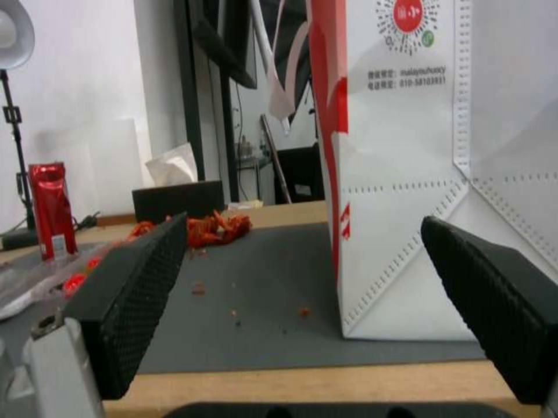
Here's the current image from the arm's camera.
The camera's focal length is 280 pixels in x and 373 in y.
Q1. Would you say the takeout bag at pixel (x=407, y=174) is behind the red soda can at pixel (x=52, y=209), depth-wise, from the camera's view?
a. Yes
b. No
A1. b

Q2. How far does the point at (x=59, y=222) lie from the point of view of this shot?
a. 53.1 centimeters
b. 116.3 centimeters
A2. a

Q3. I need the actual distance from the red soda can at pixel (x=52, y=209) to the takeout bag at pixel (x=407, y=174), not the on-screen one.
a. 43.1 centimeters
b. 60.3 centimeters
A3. b

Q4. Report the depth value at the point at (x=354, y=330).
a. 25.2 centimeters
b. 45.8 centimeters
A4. a

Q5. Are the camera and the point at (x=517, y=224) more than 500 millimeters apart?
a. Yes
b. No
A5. b

